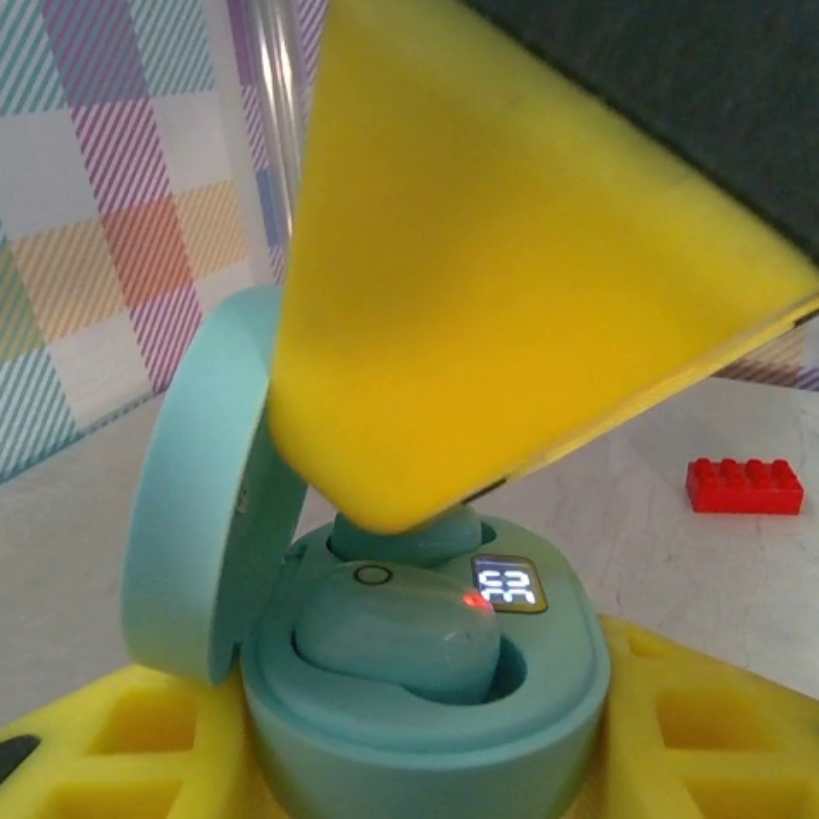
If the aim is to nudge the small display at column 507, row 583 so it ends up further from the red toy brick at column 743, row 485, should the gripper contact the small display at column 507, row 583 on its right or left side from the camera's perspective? right
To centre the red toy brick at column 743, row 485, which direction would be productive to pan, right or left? right
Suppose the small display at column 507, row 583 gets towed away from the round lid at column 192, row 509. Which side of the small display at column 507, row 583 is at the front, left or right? right
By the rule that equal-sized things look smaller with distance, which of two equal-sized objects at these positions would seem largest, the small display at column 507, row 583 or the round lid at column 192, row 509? the round lid
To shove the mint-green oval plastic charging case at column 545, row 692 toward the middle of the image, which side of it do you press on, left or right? right
